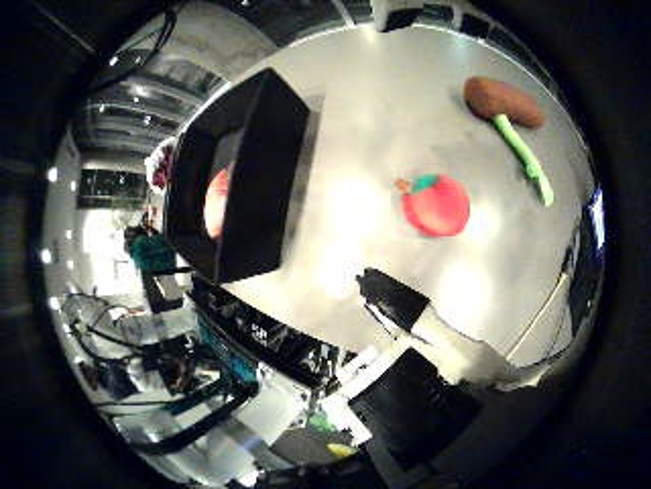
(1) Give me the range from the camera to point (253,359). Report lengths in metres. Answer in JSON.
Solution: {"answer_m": 0.299}
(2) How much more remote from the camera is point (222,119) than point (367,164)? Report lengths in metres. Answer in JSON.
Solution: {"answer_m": 0.069}
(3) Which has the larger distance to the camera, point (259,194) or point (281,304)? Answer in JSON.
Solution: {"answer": "point (281,304)"}
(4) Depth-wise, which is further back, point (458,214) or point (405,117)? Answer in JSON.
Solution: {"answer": "point (405,117)"}
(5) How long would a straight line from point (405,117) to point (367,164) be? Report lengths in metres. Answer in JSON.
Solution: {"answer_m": 0.120}
